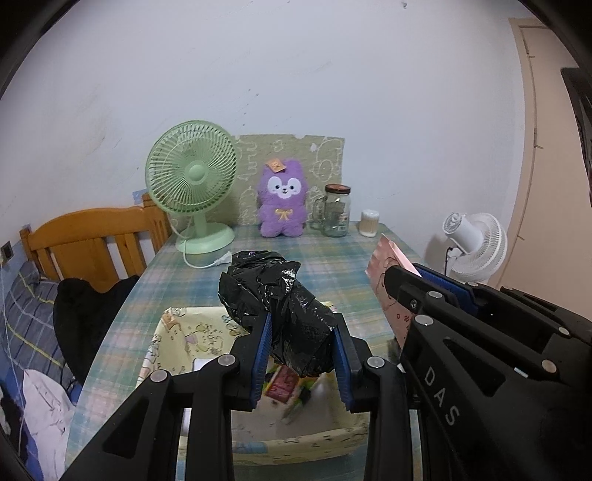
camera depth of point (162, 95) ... 459 mm.
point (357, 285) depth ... 451 mm.
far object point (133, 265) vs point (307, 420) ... Point (133, 265).
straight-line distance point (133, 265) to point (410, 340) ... 890 mm.
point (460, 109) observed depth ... 588 mm.
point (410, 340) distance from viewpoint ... 72 mm.
